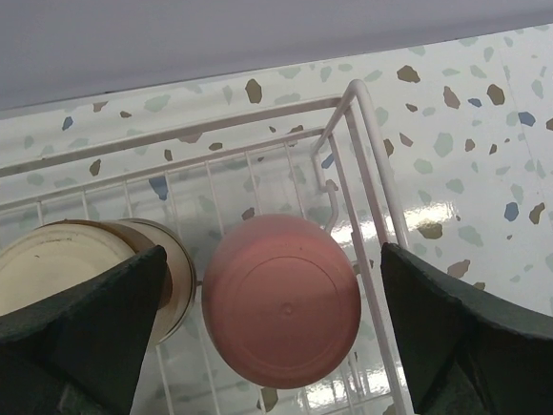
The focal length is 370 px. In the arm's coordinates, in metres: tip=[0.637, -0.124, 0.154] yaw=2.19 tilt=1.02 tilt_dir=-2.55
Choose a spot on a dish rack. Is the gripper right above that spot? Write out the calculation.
Dish rack: at (349, 391)
Where the gripper would land: (274, 250)
Gap right in the image ≈ 0.058 m
Gap up in the image ≈ -0.098 m
Image right, in the arm's axes = (cos(yaw), sin(yaw)) = (cos(2.19), sin(2.19)) = (-0.580, 0.814)
Image up, in the arm's axes = (-sin(yaw), cos(yaw)) = (-0.814, -0.580)
Move = gap right * image right + gap up * image up = 0.058 * (-0.580, 0.814) + (-0.098) * (-0.814, -0.580) = (0.046, 0.104) m
New position = tip + move = (0.637, -0.124) + (0.046, 0.104) = (0.683, -0.020) m
Distance to move = sqrt(0.046^2 + 0.104^2) = 0.114 m
Lined up (within 0.02 m)? 0.114 >= 0.02, so no
